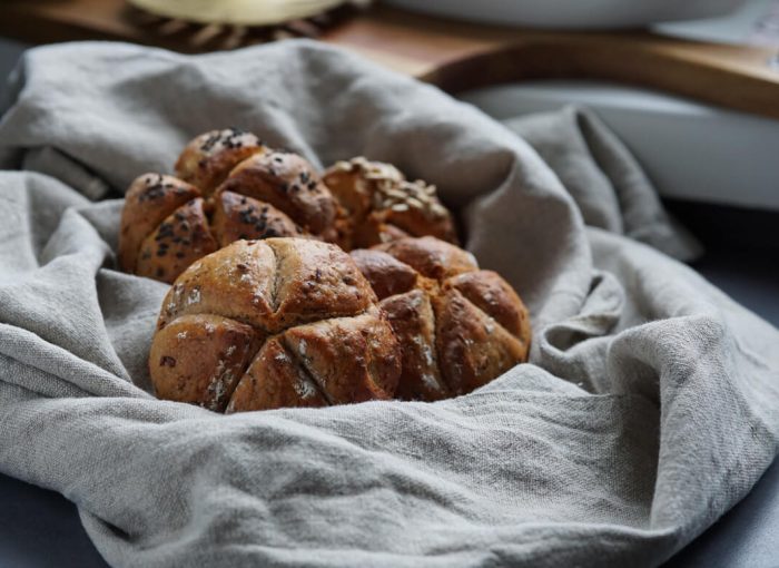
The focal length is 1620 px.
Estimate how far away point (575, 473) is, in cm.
64.6
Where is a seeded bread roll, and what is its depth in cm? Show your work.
Position in the image: (274, 330)
Edge pixels: (156, 332), (390, 330)
Size in pixels = sqrt((390 - 156)^2 + (332 - 330)^2) = 234 px
True size ≈ 9.4 cm
Distance from the camera = focal length * true size / size in pixels = 1620 * 9.4 / 234 = 65.1 cm
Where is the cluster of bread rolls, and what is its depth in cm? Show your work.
Position in the image: (309, 282)
Edge pixels: (119, 235), (530, 339)
Size in pixels = sqrt((530 - 119)^2 + (339 - 235)^2) = 424 px
True size ≈ 18.1 cm
Distance from the camera = focal length * true size / size in pixels = 1620 * 18.1 / 424 = 69.2 cm
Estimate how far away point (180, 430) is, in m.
0.613
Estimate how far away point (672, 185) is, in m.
0.963
